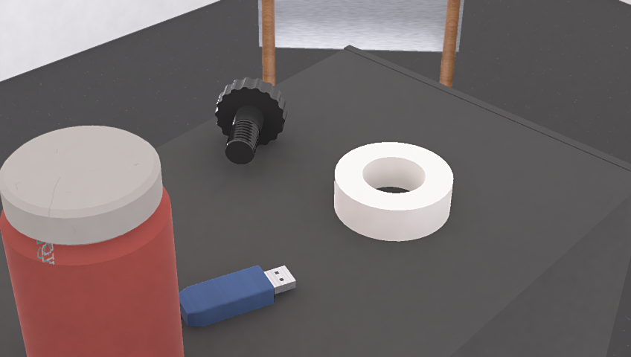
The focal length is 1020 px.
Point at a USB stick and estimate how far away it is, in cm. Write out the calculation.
Position in the image: (233, 294)
Edge pixels: (230, 273), (243, 312)
Span in the image = √((243 − 230)² + (312 − 273)²) = 41 px
Physical span ≈ 1.9 cm
Distance = focal length × physical span / span in the image = 1020 × 1.9 / 41 = 47.3 cm
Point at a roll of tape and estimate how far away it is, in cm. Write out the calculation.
Position in the image: (389, 208)
Edge pixels: (334, 191), (451, 191)
Span in the image = 451 − 334 = 117 px
Physical span ≈ 5.8 cm
Distance = focal length × physical span / span in the image = 1020 × 5.8 / 117 = 50.6 cm
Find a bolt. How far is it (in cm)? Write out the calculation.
Position in the image: (249, 117)
Edge pixels: (221, 127), (286, 109)
Span in the image = √((286 − 221)² + (127 − 109)²) = 67 px
Physical span ≈ 3.9 cm
Distance = focal length × physical span / span in the image = 1020 × 3.9 / 67 = 59.4 cm
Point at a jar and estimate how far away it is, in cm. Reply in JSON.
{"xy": [91, 245], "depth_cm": 34.3}
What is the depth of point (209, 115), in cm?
311.4
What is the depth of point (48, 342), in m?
0.366
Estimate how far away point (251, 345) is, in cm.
44.1
